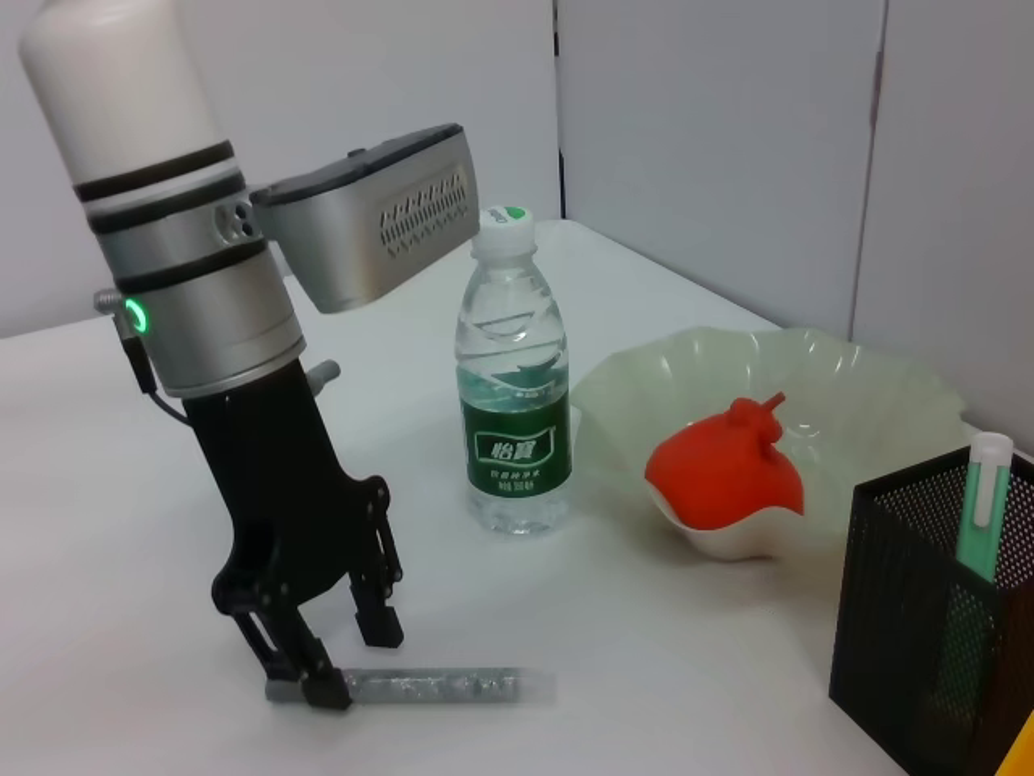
Question: What would you say the width of the bottle is?
Options: 5.7 centimetres | 3.4 centimetres
Answer: 5.7 centimetres

Question: Give an estimate of the overall length of the bottle.
Options: 11.1 centimetres | 47.0 centimetres | 18.0 centimetres | 29.1 centimetres
Answer: 18.0 centimetres

Question: How far into the scene is the bottle, counting from the camera?
Options: 22.7 centimetres | 48.9 centimetres | 4.9 centimetres | 10.5 centimetres
Answer: 48.9 centimetres

